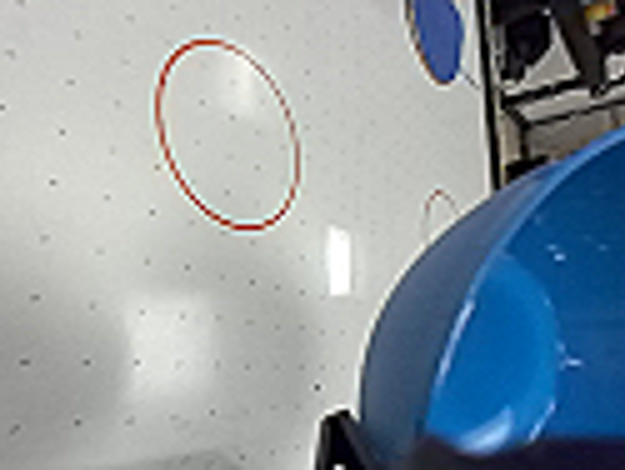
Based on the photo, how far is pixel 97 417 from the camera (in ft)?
0.638

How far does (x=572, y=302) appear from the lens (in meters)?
0.177

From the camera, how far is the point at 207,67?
278 mm

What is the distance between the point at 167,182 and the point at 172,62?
0.238ft

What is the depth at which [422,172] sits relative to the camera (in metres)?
0.524

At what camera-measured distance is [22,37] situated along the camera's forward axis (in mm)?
191

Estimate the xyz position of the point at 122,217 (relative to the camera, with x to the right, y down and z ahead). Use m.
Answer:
(-0.094, -0.009, 0.218)

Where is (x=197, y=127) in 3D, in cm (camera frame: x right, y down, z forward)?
(-6.8, -6.4, 26.4)

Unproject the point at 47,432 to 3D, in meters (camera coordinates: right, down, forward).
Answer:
(-0.108, 0.081, 0.177)

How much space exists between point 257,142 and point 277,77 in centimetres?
6.2

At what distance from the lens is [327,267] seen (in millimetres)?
350

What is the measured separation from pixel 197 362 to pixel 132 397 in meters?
0.040

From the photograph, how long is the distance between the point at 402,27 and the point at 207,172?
37.8 cm

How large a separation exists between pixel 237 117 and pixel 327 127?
0.105 m

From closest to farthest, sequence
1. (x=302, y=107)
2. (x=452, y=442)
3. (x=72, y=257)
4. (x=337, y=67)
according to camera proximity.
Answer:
(x=452, y=442), (x=72, y=257), (x=302, y=107), (x=337, y=67)

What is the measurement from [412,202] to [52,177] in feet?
1.213

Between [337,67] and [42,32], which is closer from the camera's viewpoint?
[42,32]

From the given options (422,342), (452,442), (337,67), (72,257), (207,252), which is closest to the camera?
(422,342)

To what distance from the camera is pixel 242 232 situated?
0.281m

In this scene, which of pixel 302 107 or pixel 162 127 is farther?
pixel 302 107

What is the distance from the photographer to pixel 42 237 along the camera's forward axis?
0.612 feet

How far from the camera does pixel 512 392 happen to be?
0.569 feet

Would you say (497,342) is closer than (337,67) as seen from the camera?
Yes
